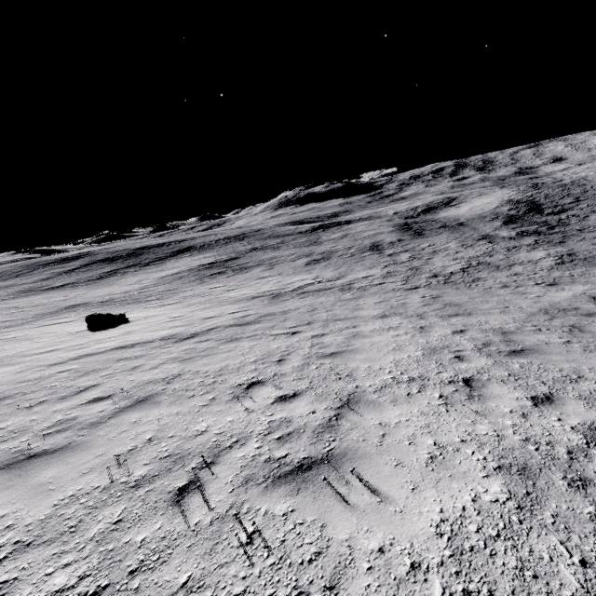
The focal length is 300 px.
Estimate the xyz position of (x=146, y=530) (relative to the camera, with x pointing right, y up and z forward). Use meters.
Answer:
(-1.50, -2.30, 2.95)

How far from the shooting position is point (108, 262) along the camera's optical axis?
60969 mm

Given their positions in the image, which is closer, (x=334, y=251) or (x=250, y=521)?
(x=250, y=521)

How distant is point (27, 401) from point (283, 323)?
773cm

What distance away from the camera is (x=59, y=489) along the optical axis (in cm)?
370

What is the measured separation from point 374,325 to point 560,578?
821cm

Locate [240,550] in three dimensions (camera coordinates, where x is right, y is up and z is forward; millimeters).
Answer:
(-504, -2225, 2623)

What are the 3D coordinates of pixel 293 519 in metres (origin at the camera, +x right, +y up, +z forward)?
(-0.04, -2.14, 2.88)

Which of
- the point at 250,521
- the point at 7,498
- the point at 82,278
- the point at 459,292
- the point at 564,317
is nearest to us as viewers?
the point at 250,521

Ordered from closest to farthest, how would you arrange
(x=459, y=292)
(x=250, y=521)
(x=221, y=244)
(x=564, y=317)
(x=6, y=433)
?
(x=250, y=521) < (x=6, y=433) < (x=564, y=317) < (x=459, y=292) < (x=221, y=244)

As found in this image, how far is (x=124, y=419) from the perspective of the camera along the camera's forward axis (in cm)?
530

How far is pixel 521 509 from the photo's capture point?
271 cm

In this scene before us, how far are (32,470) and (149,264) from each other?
55.3 metres

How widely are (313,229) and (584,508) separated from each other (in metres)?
63.4

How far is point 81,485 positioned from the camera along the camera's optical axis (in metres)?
3.72

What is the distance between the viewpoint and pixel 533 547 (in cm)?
237

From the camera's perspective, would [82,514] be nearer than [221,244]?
Yes

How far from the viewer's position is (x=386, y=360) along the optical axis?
6.77 meters

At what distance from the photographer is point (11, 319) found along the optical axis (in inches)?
975

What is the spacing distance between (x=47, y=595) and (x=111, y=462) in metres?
1.79

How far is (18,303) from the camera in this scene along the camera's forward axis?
35.5m

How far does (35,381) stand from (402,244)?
34.4 metres

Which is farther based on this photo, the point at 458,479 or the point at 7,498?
the point at 7,498
